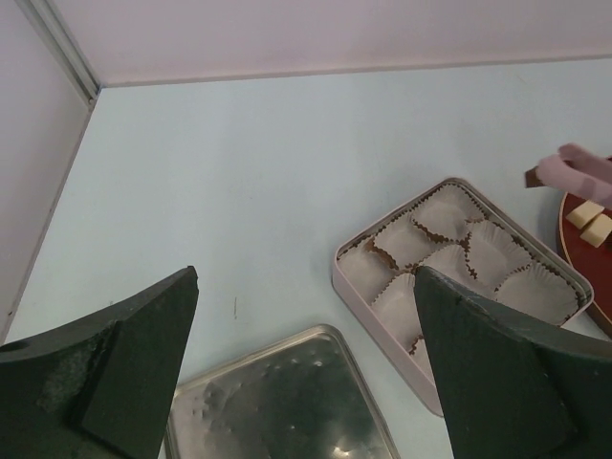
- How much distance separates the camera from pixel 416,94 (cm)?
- 56.6cm.
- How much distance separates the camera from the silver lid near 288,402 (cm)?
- 34.3cm.
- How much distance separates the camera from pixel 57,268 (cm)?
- 42.8cm.
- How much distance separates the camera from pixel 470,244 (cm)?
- 39.4cm.
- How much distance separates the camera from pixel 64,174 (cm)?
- 53.3cm.
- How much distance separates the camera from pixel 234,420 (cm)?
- 33.7cm.
